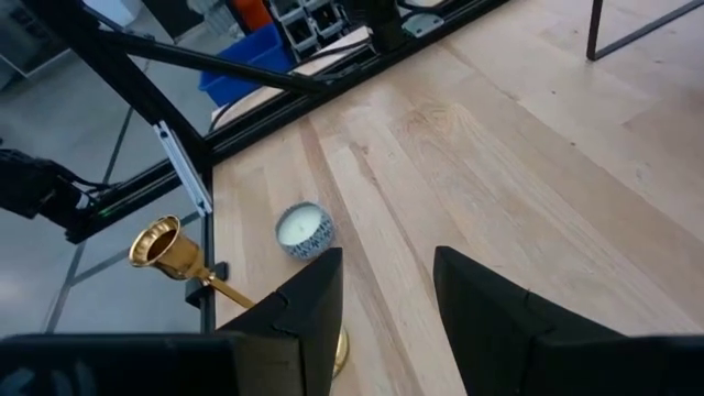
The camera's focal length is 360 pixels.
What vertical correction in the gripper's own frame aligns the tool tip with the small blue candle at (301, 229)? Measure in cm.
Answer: 10.6 cm down
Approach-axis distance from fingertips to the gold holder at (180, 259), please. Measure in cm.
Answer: 7.7 cm
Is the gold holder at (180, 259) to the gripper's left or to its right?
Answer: Left
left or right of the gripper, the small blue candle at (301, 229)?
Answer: Left
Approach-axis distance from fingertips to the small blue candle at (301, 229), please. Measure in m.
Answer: 0.248 m
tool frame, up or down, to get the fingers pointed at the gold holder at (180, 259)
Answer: Down
